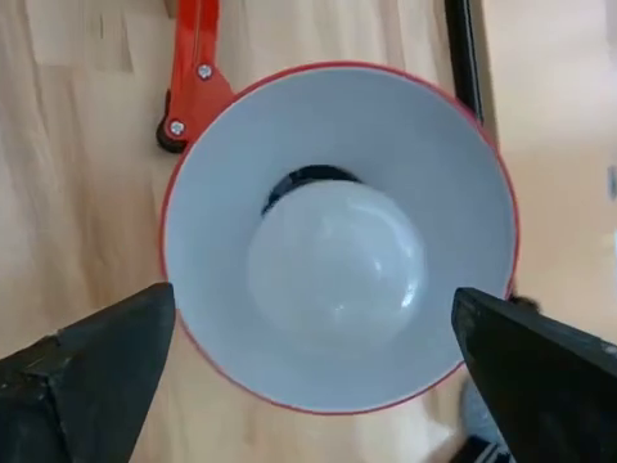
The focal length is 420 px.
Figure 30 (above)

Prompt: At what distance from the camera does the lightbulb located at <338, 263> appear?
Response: ~0.150 metres

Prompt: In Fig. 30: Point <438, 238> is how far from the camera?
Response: ~0.171 metres

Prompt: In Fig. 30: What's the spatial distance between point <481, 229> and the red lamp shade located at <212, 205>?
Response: ~0.102 metres

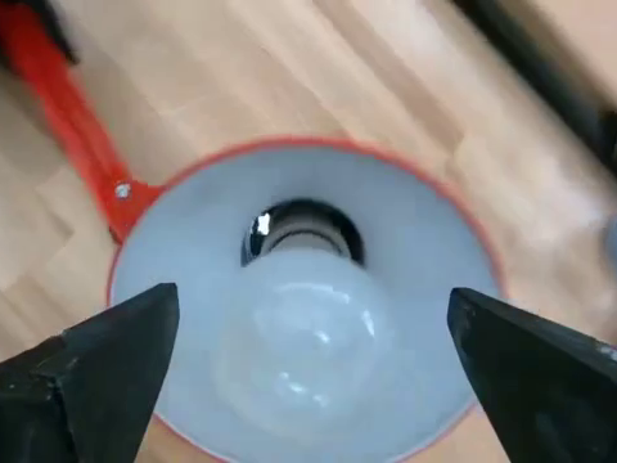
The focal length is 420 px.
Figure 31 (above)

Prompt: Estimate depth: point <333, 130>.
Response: ~0.290 metres

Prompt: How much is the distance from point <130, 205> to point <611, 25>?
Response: ~0.538 metres

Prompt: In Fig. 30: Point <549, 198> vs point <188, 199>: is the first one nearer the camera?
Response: no

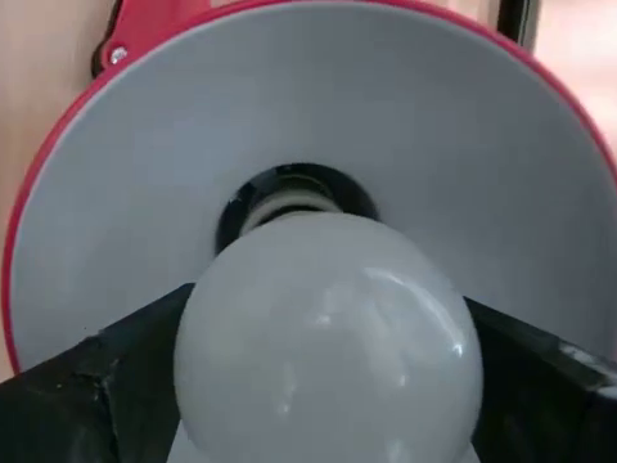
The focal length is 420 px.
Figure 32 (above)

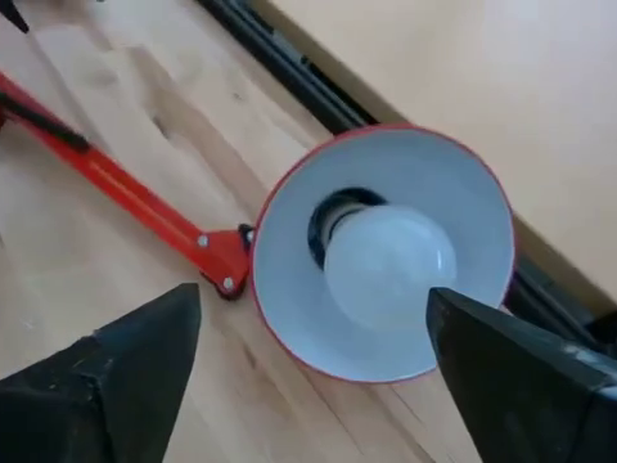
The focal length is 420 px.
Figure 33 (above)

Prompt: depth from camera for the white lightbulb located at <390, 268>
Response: ~0.189 metres

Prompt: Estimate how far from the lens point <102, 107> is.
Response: ~0.343 metres

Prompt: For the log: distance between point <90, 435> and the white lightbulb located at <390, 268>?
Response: ~0.150 metres

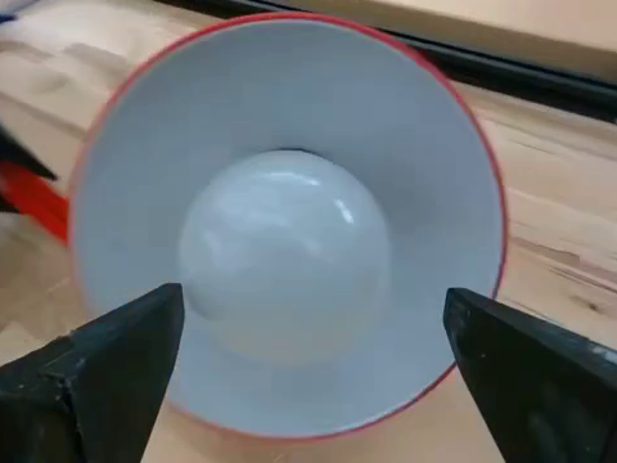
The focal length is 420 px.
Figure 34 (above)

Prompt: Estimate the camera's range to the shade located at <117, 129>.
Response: ~0.122 metres

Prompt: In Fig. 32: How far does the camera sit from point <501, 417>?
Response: ~0.078 metres

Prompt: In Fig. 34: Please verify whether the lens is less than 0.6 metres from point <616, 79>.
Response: yes

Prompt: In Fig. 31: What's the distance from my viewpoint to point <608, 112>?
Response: ~0.413 metres

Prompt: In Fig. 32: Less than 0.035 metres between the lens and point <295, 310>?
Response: no

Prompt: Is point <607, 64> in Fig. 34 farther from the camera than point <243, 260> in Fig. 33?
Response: yes

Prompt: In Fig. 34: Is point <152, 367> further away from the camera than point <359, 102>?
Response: no

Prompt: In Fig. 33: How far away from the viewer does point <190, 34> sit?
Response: ~0.438 metres

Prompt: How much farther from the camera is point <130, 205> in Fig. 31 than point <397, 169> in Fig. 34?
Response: 0.067 metres

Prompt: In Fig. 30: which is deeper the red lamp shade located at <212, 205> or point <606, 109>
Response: point <606, 109>

